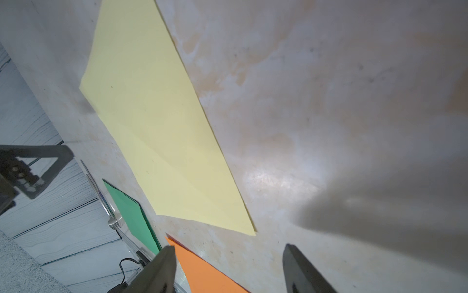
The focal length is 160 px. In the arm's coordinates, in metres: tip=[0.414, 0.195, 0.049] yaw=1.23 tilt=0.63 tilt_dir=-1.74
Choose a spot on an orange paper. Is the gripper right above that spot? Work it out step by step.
Orange paper: at (207, 280)
Where the gripper would land: (260, 207)
Error right in the picture: about -0.076 m
Error up in the picture: about -0.220 m
Picture right, in the arm's axes = (cos(yaw), sin(yaw)) = (cos(1.23), sin(1.23)) = (0.334, 0.942)
Picture up, in the arm's axes = (-sin(yaw), cos(yaw)) = (-0.942, 0.334)
Move = error right * picture right + error up * picture up = -0.076 * (0.334, 0.942) + (-0.220) * (-0.942, 0.334) = (0.182, -0.145) m
Goal = tip + move = (0.414, 0.195) + (0.182, -0.145) = (0.596, 0.050) m
Distance to move = sqrt(0.182^2 + (-0.145)^2) = 0.233 m
Lined up (within 0.02 m)? 0.233 >= 0.02, so no
